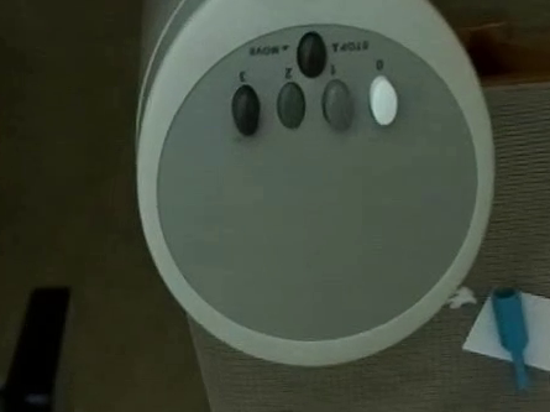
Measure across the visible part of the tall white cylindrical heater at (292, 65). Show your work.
Actual size ≈ 12.4 cm
Edge pixels: (140, 94), (454, 36)
Apparent size = √((454 - 140)² + (94 - 36)²) = 319 px
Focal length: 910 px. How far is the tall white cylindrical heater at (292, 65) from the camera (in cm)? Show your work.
Depth = focal length · actual size / apparent size = 910 · 12.4 / 319 = 35.4 cm
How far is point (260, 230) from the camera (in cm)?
37.1
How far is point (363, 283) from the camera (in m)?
0.377
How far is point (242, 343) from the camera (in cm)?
38.9
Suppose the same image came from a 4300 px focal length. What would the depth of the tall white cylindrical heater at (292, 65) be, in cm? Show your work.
Depth = focal length · actual size / apparent size = 4300 · 12.4 / 319 = 167.1 cm
